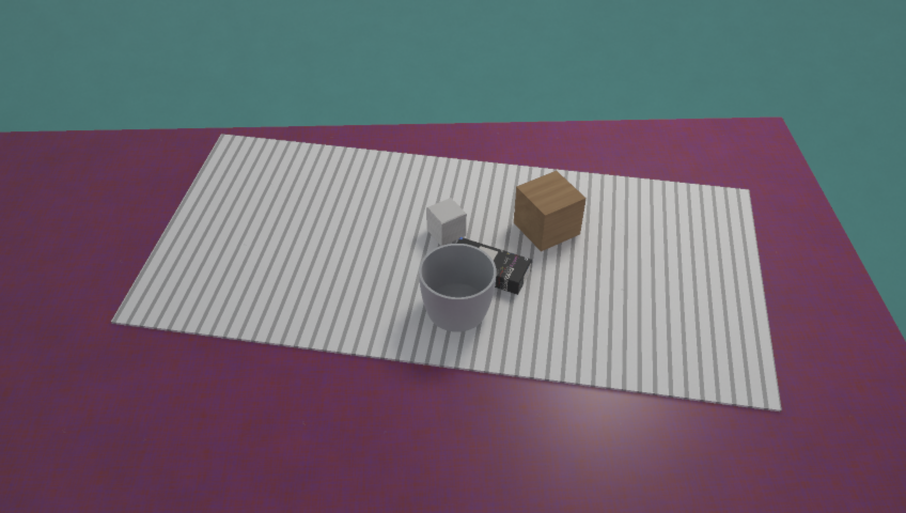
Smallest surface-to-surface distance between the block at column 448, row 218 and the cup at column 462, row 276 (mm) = 53
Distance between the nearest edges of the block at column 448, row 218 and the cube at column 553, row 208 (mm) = 57
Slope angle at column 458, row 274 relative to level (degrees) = 79
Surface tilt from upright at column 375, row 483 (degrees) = 90
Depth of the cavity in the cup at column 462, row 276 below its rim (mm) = 48
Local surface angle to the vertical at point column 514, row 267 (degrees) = 90
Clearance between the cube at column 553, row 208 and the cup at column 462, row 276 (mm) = 84
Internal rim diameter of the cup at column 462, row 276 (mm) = 68
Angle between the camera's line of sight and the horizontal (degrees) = 45
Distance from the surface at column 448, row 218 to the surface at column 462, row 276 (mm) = 69
